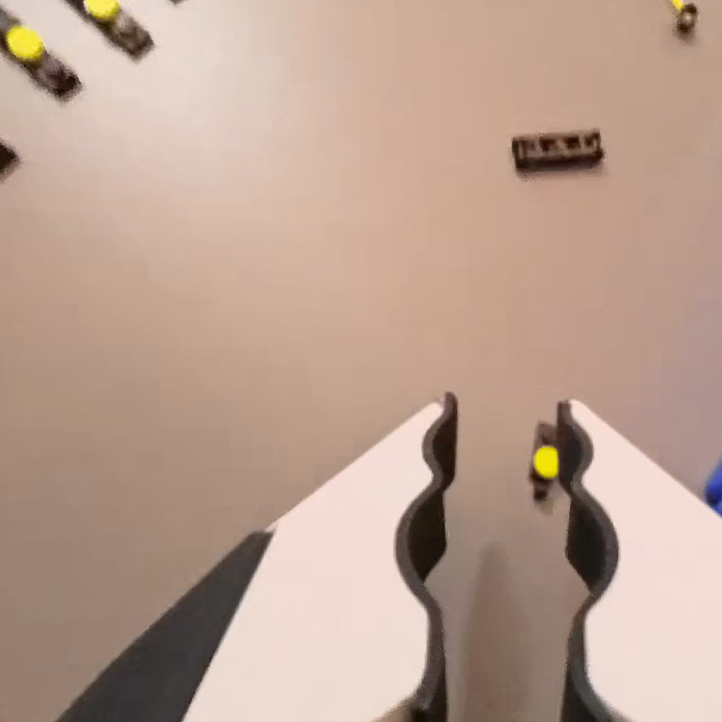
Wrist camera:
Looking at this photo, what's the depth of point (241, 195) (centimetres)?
about 21.2 centimetres
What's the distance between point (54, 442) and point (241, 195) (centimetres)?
about 8.5 centimetres
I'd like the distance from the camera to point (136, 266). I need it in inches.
about 8.2 inches
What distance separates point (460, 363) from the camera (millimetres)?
about 194 millimetres
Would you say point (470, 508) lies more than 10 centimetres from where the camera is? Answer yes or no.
yes
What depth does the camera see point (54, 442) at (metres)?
about 0.194 metres
